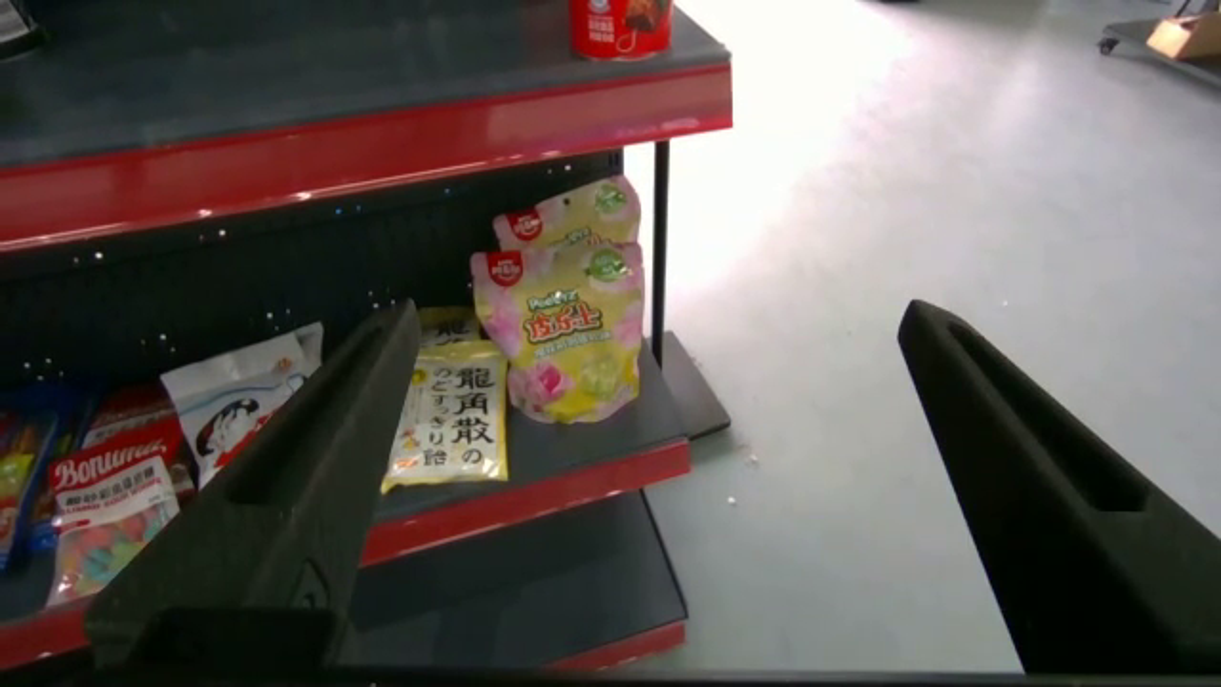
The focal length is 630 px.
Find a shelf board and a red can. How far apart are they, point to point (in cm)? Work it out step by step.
Shelf board: pixel (346, 98), depth ≈ 37.2 cm
Red can: pixel (620, 39), depth ≈ 39.4 cm
Gap across the image ≈ 17.1 cm
Depth gap = 39.4 - 37.2 = 2.2 cm
Straight-line distance = √(gap across the image² + depth gap²) = √(17.1² + 2.2²) = 17.2 cm
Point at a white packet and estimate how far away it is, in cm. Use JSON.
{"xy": [226, 392], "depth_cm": 70.6}
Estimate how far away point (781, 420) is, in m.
1.40
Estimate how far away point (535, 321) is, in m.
0.68
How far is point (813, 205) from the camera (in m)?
1.93
